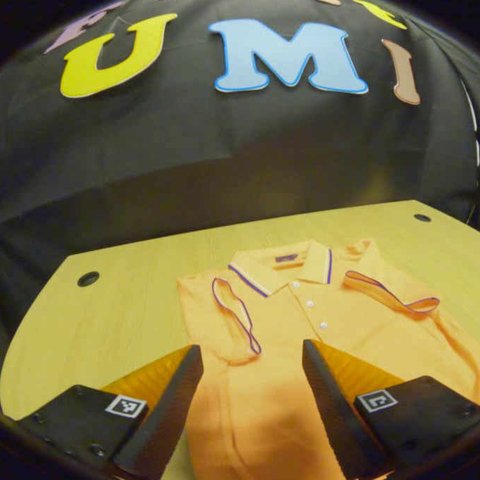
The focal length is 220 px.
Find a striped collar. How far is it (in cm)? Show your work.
Position in the image: (263, 269)
Endpoints: (239, 276), (332, 261)
Span in the image = √((332 − 239)² + (276 − 261)²) = 94 px
True span ≈ 15.6 cm
Distance = focal length × true span ÷ span in the image = 220 × 15.6 ÷ 94 = 36.5 cm
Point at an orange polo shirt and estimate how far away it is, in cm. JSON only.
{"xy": [297, 291], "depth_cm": 31.4}
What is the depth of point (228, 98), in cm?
39.8
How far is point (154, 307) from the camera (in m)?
0.310
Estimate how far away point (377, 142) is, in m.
0.486
